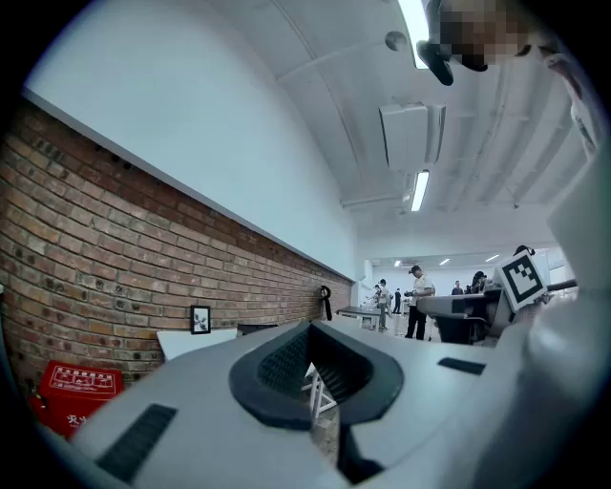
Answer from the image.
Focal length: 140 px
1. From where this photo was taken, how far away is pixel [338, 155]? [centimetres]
206.2 centimetres
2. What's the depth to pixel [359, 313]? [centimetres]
257.7 centimetres
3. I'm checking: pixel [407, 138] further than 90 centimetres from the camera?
yes
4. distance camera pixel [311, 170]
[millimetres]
1661 millimetres
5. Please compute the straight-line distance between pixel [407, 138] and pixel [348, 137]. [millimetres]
780 millimetres
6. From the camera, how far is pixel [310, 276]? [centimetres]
177.3 centimetres
